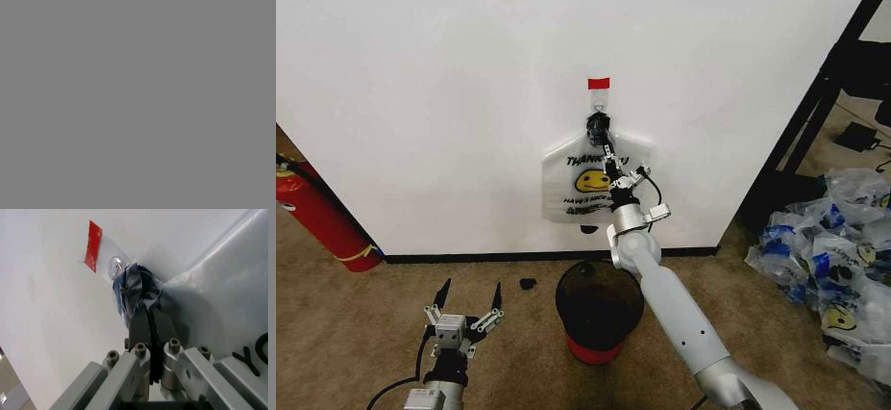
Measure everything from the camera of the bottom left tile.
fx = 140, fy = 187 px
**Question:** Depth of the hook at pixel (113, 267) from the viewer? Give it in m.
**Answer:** The camera is 0.184 m from the hook at pixel (113, 267).

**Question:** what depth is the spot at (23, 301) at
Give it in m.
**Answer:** Roughly 0.408 m.

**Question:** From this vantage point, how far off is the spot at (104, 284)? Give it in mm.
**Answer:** Its depth is about 204 mm.

